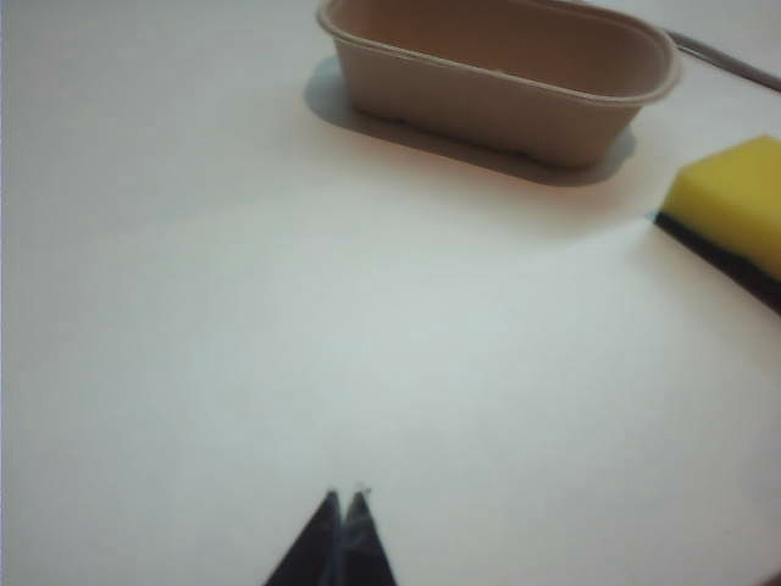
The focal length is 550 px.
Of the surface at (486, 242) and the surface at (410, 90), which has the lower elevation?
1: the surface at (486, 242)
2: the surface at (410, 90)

1

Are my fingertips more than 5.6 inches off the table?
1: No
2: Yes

1

